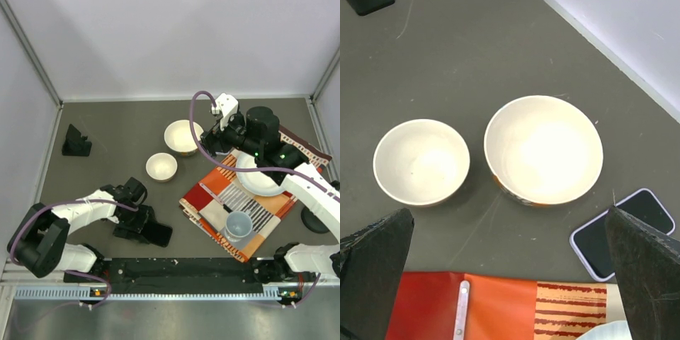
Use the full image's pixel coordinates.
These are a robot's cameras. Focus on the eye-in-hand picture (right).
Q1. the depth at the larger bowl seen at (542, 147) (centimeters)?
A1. 48.1

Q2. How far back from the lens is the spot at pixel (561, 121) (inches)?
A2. 18.3

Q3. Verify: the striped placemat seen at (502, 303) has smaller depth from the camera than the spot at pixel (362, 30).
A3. yes

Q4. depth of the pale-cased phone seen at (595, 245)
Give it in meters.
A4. 0.440

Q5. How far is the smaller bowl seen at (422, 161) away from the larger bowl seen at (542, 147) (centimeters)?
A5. 17.3

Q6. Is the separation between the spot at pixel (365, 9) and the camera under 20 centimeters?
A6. no

